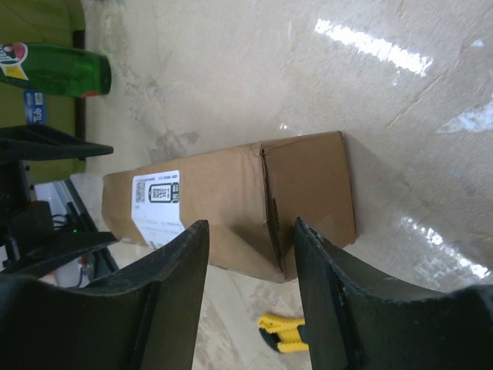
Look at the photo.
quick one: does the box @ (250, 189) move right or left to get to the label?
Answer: left
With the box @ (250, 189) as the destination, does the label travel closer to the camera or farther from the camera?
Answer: closer
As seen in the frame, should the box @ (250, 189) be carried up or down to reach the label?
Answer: up
